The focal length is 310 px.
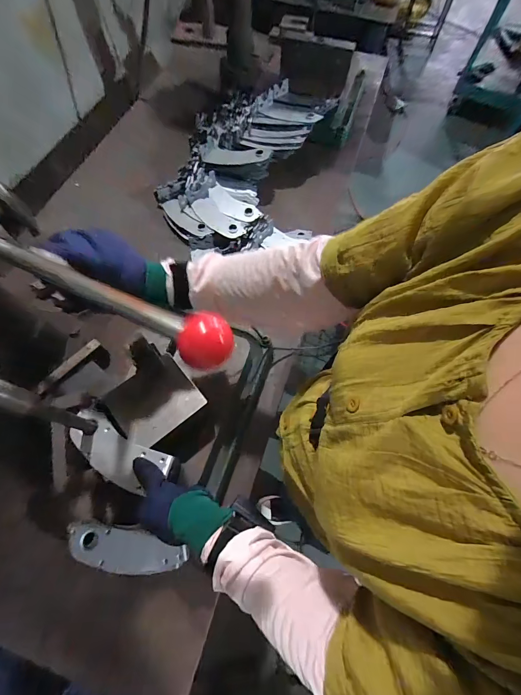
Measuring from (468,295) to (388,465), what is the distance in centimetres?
13.3

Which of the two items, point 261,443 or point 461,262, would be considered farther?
point 261,443

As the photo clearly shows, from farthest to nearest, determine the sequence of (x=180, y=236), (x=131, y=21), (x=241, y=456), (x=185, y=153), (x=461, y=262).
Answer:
(x=131, y=21) > (x=185, y=153) > (x=180, y=236) > (x=241, y=456) > (x=461, y=262)

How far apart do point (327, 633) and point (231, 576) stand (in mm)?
110

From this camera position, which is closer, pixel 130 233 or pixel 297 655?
pixel 297 655

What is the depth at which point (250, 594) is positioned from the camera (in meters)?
0.336

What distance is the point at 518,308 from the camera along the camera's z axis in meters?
0.190

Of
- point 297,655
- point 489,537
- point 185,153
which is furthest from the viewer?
point 185,153

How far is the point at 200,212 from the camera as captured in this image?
812 mm

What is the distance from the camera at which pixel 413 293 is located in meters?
0.249

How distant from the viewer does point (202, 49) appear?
3.900ft

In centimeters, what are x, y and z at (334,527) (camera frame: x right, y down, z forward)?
(5.8, 14.2, 24.2)

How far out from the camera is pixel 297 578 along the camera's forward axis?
1.114 ft

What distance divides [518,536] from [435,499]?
0.040 meters

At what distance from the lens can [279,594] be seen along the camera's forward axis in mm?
329

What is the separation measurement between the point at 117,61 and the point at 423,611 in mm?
2007

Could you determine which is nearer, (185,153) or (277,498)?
(185,153)

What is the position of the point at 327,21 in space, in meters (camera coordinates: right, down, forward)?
(0.295, -1.445, 1.363)

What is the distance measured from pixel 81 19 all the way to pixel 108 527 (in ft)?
5.905

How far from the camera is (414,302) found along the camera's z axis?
0.822 feet

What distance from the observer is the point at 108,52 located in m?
1.355

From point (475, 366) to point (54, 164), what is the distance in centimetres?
149.0

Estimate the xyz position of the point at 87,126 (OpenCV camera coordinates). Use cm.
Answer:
(-65.6, -83.6, 116.5)
